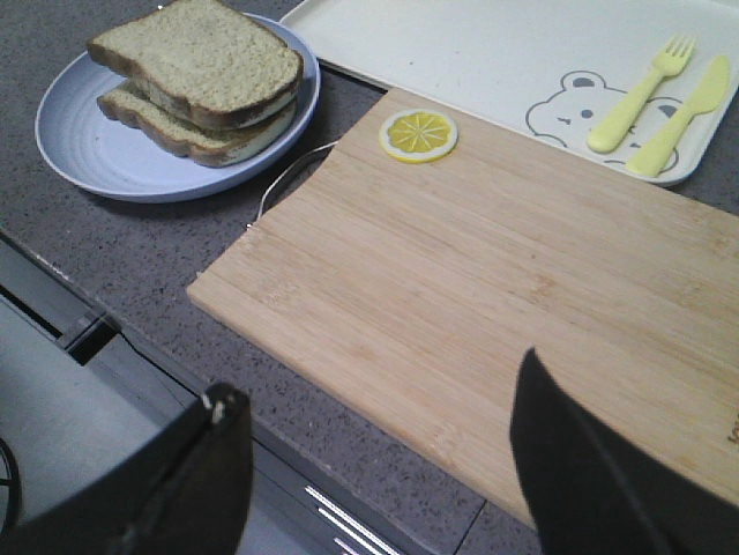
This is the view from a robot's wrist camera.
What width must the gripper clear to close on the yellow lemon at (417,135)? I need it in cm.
5.8
